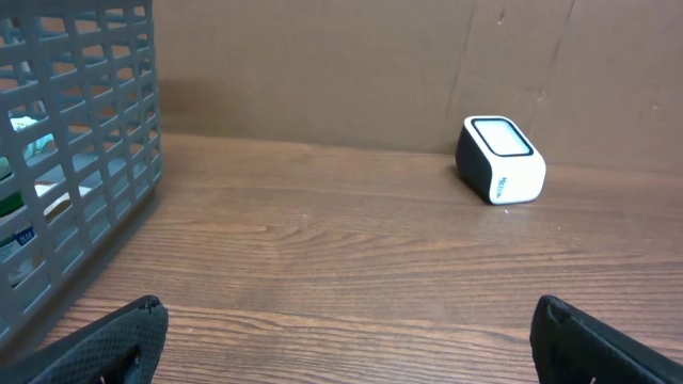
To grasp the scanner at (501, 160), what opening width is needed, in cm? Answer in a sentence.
A gripper closing on the scanner at (501, 160) needs an opening of about 12.0 cm.
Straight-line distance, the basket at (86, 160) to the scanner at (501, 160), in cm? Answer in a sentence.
As the crow flies, the basket at (86, 160) to the scanner at (501, 160) is 45.6 cm.
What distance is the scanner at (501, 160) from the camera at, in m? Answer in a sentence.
Measured from the camera, the scanner at (501, 160) is 0.463 m away.
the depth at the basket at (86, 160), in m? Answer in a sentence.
The basket at (86, 160) has a depth from the camera of 0.266 m.
